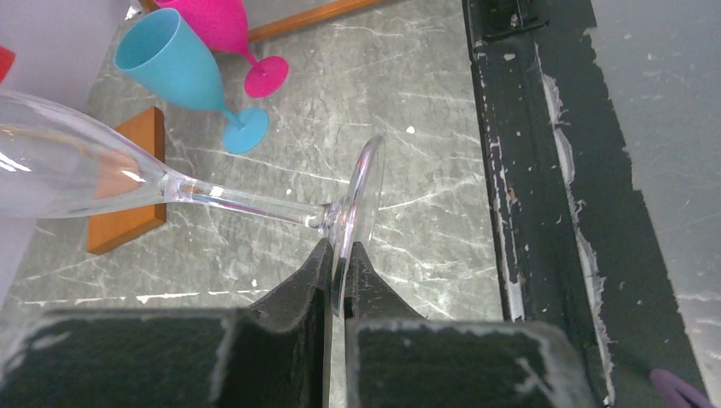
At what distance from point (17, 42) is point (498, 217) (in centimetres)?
81.3

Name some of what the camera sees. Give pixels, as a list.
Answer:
- wine glass (76, 170)

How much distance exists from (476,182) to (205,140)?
0.386m

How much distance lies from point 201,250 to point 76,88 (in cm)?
50.8

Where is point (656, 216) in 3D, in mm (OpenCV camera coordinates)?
(241, 8, 294)

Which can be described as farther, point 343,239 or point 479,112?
point 479,112

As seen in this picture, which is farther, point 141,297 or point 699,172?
point 141,297

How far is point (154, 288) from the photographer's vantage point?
0.455 metres

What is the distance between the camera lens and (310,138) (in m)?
0.461

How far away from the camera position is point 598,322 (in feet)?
0.915

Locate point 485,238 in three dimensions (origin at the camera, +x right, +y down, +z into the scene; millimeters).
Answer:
(116, 30, 338)

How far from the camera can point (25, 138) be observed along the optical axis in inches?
5.37

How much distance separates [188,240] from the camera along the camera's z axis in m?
0.466

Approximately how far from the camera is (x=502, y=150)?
0.364 meters

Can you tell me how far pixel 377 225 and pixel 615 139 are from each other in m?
0.233

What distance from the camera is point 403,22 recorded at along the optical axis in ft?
1.585

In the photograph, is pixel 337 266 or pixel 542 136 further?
pixel 542 136

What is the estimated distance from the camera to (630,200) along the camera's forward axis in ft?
0.995
